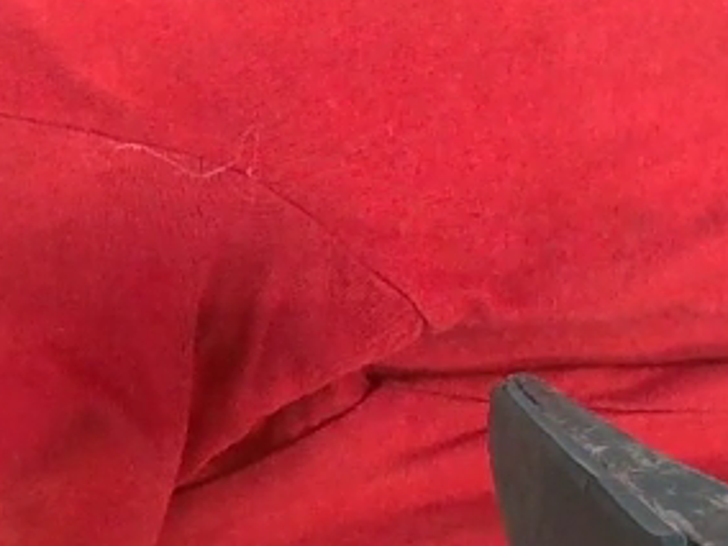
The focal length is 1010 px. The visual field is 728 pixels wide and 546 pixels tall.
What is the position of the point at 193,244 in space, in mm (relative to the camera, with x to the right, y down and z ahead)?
(-32, -5, 188)

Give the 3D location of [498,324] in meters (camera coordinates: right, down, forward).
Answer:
(0.028, 0.011, 0.216)

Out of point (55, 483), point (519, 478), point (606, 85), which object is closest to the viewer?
point (519, 478)

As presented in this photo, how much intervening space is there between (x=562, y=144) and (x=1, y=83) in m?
0.111

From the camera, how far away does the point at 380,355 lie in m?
0.205

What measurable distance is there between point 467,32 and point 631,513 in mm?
126

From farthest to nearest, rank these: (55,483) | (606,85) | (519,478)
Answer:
(606,85)
(55,483)
(519,478)

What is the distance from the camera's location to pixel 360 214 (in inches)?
7.81

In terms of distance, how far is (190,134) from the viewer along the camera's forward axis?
0.619 feet

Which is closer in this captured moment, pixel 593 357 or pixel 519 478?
pixel 519 478

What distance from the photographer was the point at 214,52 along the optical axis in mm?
190

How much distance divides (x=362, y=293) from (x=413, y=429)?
0.127 feet

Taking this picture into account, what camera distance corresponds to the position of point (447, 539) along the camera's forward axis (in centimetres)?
23.0

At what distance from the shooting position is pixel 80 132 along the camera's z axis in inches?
7.34

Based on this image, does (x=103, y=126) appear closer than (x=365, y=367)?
Yes

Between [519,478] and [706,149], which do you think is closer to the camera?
[519,478]

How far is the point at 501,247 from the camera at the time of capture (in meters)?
0.209

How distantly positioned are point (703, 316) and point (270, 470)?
0.100m

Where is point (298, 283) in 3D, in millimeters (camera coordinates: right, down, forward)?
(-13, 2, 196)

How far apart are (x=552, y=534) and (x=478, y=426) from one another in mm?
101

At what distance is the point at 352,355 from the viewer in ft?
0.665

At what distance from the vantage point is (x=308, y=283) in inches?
7.73

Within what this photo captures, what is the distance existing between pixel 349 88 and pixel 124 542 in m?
0.097
